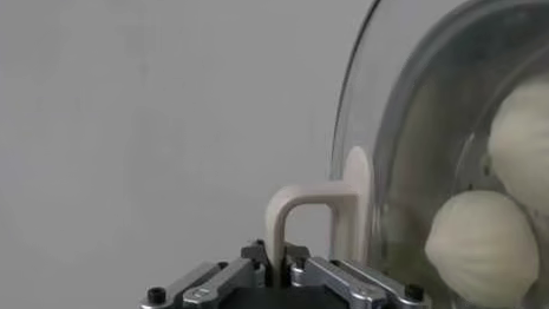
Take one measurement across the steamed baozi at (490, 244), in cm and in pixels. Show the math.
Actual size ≈ 6.8 cm
Edges: (448, 286), (523, 212)
Apparent size = sqrt((523 - 448)^2 + (286 - 212)^2) = 105 px
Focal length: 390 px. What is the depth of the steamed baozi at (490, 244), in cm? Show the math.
Distance = focal length * actual size / apparent size = 390 * 6.8 / 105 = 25.3 cm
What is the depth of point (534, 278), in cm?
23.4
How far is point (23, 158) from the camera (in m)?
0.51
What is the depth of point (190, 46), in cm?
48.7
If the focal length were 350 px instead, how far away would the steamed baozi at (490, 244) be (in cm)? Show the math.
Distance = focal length * actual size / apparent size = 350 * 6.8 / 105 = 22.7 cm
